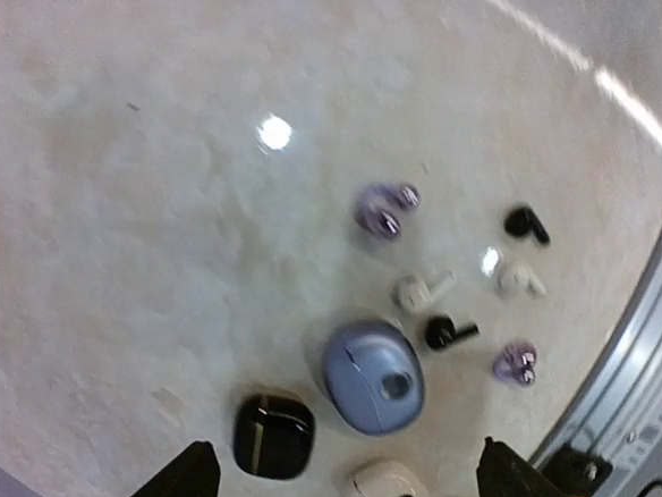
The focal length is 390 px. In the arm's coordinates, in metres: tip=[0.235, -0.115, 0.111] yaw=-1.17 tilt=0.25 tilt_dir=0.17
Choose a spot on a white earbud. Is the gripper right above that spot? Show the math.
White earbud: at (415, 295)
Spot straight below the gripper: (336, 342)
Offset right in the picture ~ 0.040 m
Offset up in the picture ~ 0.019 m
Picture right, in the arm's axes = (cos(yaw), sin(yaw)) = (cos(-1.17), sin(-1.17)) = (0.390, -0.921)
Picture up, in the arm's axes = (-sin(yaw), cos(yaw)) = (0.921, 0.390)
Move = offset right * picture right + offset up * picture up = 0.040 * (0.390, -0.921) + 0.019 * (0.921, 0.390) = (0.033, -0.029) m
Target = tip + move = (0.235, -0.115) + (0.033, -0.029) = (0.268, -0.144) m
Distance to move = sqrt(0.033**2 + (-0.029)**2) = 0.044 m
Lined up (within 0.02 m)? 0.044 >= 0.02, so no
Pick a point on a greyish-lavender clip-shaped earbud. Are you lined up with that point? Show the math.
Greyish-lavender clip-shaped earbud: at (373, 216)
Spot straight below the gripper: (336, 342)
Offset right in the picture ~ 0.018 m
Offset up in the picture ~ 0.058 m
Picture right, in the arm's axes = (cos(yaw), sin(yaw)) = (cos(-1.17), sin(-1.17)) = (0.390, -0.921)
Picture up, in the arm's axes = (-sin(yaw), cos(yaw)) = (0.921, 0.390)
Move = offset right * picture right + offset up * picture up = 0.018 * (0.390, -0.921) + 0.058 * (0.921, 0.390) = (0.060, 0.006) m
Target = tip + move = (0.235, -0.115) + (0.060, 0.006) = (0.295, -0.109) m
Distance to move = sqrt(0.060**2 + 0.006**2) = 0.060 m
Lined up (within 0.02 m)? 0.060 >= 0.02, so no
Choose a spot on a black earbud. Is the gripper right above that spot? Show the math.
Black earbud: at (441, 334)
Spot straight below the gripper: (336, 342)
Offset right in the picture ~ 0.054 m
Offset up in the picture ~ -0.002 m
Picture right, in the arm's axes = (cos(yaw), sin(yaw)) = (cos(-1.17), sin(-1.17)) = (0.390, -0.921)
Picture up, in the arm's axes = (-sin(yaw), cos(yaw)) = (0.921, 0.390)
Move = offset right * picture right + offset up * picture up = 0.054 * (0.390, -0.921) + (-0.002) * (0.921, 0.390) = (0.019, -0.051) m
Target = tip + move = (0.235, -0.115) + (0.019, -0.051) = (0.254, -0.166) m
Distance to move = sqrt(0.019**2 + (-0.051)**2) = 0.054 m
Lined up (within 0.02 m)? 0.054 >= 0.02, so no
